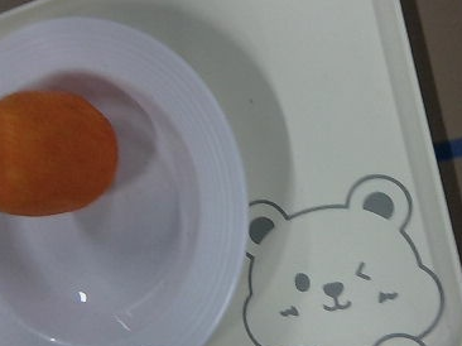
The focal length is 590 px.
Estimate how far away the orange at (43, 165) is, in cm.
33.3
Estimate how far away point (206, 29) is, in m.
0.345
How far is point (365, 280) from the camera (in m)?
0.321
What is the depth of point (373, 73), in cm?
31.6
